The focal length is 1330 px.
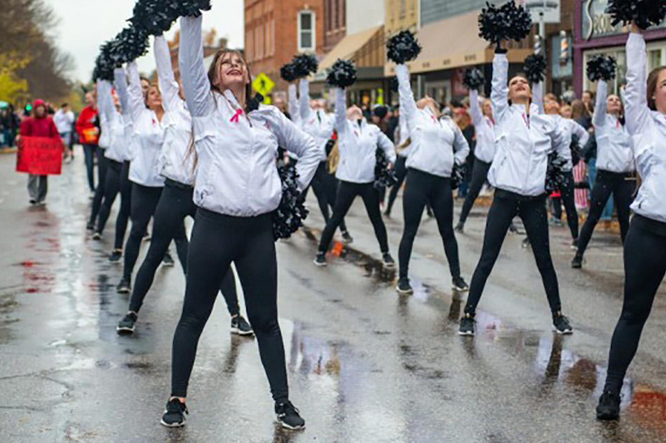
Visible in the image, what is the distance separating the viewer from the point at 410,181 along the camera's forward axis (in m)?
12.2

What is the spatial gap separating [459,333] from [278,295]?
9.20 feet

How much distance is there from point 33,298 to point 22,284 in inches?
41.4

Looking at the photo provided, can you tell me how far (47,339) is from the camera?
9269 mm

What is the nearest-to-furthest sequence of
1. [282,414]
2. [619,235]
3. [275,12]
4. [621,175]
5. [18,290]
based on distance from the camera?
1. [282,414]
2. [18,290]
3. [621,175]
4. [619,235]
5. [275,12]

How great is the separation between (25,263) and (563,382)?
7983mm

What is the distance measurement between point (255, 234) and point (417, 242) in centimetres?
1063

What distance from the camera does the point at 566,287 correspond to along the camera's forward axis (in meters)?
12.5

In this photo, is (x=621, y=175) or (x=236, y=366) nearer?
(x=236, y=366)

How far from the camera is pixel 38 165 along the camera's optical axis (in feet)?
79.1

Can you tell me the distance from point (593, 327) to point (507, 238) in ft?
24.7

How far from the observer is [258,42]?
78.6 m

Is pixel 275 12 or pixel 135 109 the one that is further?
pixel 275 12

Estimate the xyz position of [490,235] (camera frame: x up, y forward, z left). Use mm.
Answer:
(-101, 9789, -1146)

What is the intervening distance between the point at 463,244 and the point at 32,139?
10.5 meters

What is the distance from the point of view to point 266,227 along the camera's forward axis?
6681 millimetres

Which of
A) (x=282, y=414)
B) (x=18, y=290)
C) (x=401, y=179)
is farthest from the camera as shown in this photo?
(x=401, y=179)

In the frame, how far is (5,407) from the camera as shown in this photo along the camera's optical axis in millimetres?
7033

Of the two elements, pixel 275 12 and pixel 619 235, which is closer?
pixel 619 235

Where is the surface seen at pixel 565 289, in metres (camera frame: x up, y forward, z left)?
(-0.63, 12.40, -2.14)

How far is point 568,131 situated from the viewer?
13.3 m

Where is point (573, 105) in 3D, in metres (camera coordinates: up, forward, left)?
(1.69, 19.46, -3.48)

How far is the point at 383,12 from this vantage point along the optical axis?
49.7m
